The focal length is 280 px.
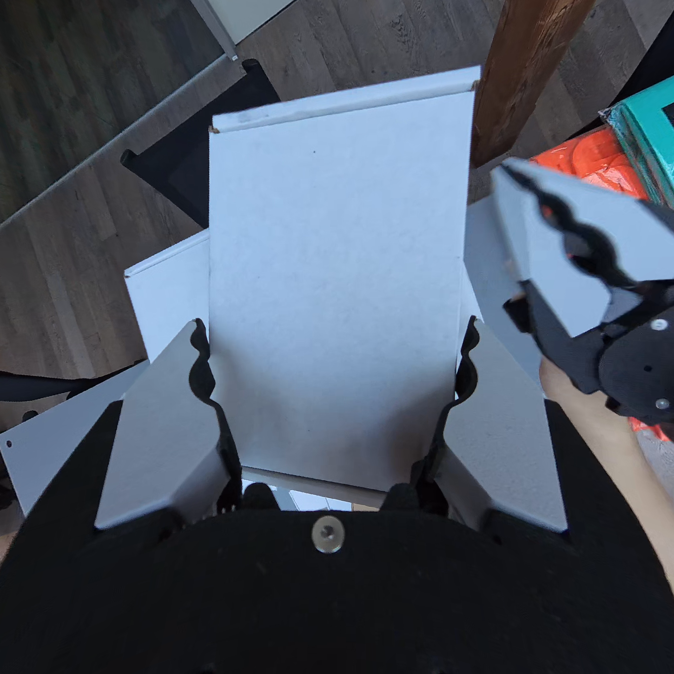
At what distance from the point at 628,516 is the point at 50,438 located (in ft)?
6.25

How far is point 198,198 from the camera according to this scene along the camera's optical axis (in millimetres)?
904

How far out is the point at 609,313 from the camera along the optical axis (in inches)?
6.30

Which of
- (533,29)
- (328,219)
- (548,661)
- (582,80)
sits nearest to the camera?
(548,661)

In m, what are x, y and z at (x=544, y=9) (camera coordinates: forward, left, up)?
(0.755, -0.555, 0.875)

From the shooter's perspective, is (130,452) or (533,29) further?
(533,29)

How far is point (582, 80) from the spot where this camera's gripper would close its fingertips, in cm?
211.4

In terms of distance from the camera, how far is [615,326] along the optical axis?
14.7 centimetres

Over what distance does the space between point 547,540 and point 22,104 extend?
3.88m

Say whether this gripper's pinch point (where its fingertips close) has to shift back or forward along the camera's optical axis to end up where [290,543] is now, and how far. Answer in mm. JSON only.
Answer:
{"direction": "back", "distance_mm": 104}

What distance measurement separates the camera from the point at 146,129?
6.565 feet

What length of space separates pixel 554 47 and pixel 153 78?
240.8cm

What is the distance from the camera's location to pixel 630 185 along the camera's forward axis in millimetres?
619

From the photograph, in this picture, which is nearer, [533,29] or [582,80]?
[533,29]

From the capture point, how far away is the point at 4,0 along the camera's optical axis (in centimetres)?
225.2

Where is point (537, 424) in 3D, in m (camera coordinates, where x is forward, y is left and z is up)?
(0.074, -0.053, -0.023)

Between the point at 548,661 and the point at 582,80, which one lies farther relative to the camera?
the point at 582,80

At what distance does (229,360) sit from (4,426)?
151.07 inches

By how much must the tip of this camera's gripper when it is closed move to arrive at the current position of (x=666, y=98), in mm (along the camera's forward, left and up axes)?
(413, -660, 463)

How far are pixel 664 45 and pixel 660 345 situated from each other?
1104mm

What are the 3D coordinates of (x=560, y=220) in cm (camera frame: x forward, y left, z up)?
(15.6, -12.4, 6.4)

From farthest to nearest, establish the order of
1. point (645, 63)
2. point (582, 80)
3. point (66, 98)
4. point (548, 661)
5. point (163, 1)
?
point (66, 98) → point (163, 1) → point (582, 80) → point (645, 63) → point (548, 661)

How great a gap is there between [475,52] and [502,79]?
735mm

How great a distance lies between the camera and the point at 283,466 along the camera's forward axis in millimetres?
126

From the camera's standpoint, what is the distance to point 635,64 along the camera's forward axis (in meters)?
1.33

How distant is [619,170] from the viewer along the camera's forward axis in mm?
622

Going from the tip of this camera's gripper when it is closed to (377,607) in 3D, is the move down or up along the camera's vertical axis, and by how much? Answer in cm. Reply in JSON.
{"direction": "down", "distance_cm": 5.5}
